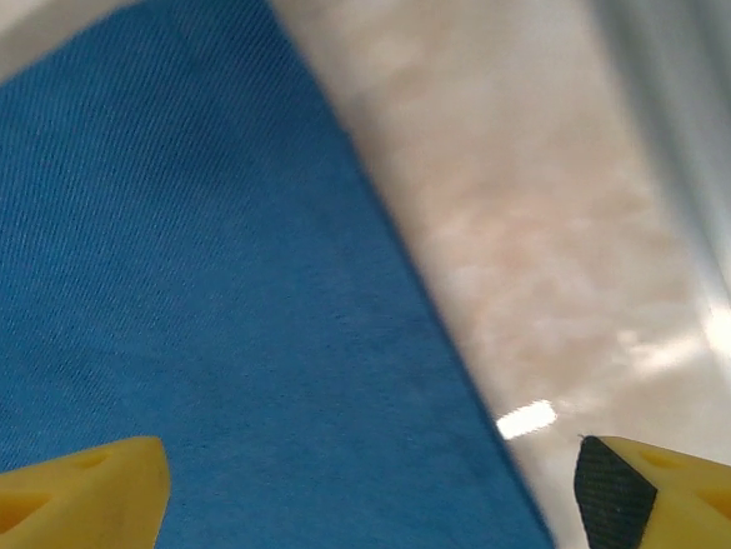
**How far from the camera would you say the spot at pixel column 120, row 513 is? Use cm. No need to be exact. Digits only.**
8

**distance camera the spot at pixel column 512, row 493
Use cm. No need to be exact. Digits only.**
17

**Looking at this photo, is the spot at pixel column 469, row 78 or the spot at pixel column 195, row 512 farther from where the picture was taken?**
spot at pixel column 195, row 512

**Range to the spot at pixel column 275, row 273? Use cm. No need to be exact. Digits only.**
16

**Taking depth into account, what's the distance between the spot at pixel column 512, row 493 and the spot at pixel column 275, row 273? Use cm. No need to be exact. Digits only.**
11

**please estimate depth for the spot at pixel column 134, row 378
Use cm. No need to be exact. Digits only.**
17

